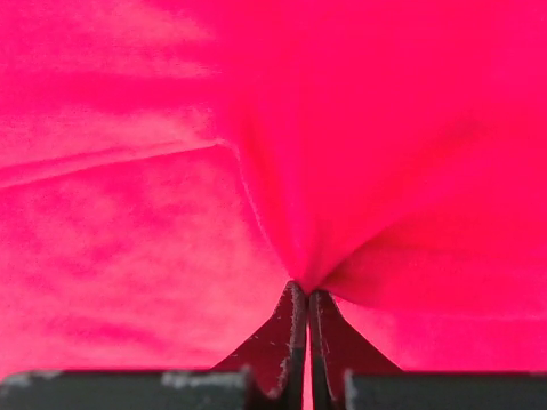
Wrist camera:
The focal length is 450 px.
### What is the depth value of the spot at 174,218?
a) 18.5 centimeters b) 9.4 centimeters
a)

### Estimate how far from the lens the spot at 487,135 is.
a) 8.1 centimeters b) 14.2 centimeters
b)

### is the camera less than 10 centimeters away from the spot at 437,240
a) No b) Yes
a)

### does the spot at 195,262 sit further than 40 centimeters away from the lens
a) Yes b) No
b)

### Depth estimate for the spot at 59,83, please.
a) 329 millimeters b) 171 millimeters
b)

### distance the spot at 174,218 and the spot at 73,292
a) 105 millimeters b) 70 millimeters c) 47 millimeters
b)

